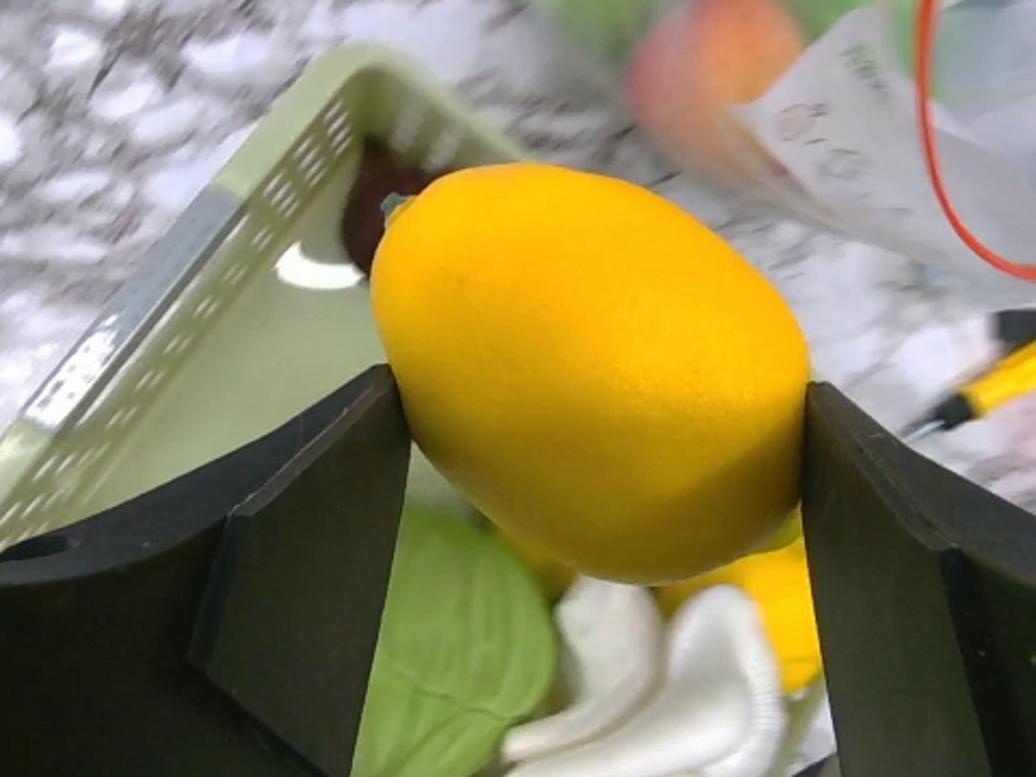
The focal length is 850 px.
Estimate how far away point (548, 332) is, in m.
0.124
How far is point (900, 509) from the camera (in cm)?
8.8
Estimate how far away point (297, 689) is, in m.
0.096
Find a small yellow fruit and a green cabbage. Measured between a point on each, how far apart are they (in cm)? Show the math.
Small yellow fruit: at (598, 362), depth ~ 12.3 cm
Green cabbage: at (468, 641), depth ~ 25.1 cm
Gap across the image ~ 10.3 cm
Depth gap = 25.1 - 12.3 = 12.8 cm
Distance = sqrt(gap across the image**2 + depth gap**2) = sqrt(10.3**2 + 12.8**2) = 16.4 cm
